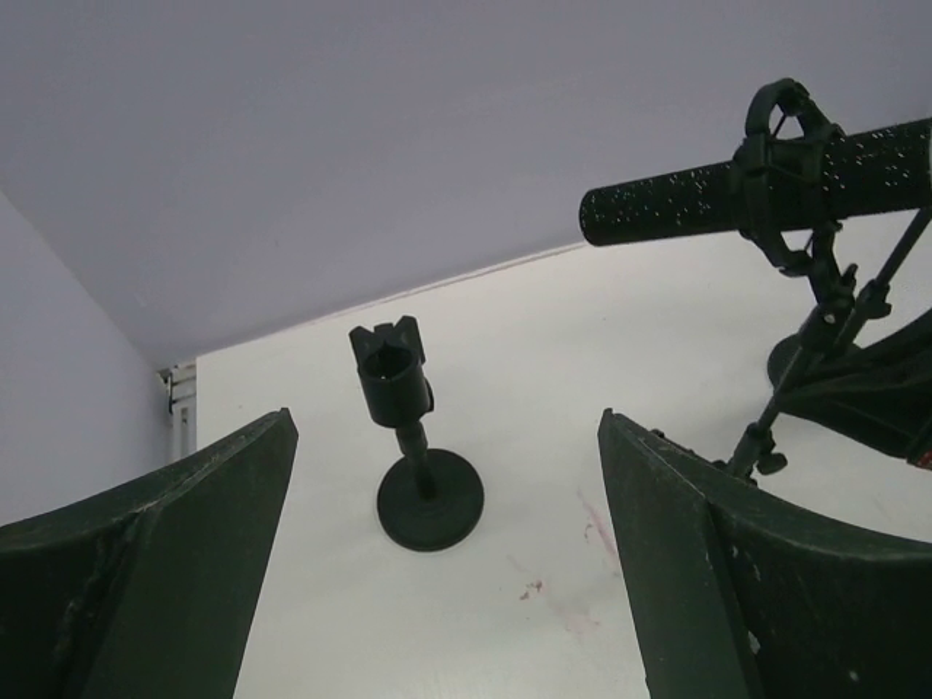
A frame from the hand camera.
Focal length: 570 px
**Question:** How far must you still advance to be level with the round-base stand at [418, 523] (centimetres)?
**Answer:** 15.3

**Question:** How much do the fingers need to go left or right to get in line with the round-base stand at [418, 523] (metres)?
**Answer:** left 0.044

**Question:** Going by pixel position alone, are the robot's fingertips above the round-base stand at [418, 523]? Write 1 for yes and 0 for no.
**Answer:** 1

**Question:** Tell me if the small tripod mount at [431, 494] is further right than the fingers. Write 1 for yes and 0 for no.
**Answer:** 0

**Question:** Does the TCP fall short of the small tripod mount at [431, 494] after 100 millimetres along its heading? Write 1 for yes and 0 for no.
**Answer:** 1

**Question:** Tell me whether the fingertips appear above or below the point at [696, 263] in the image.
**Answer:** below

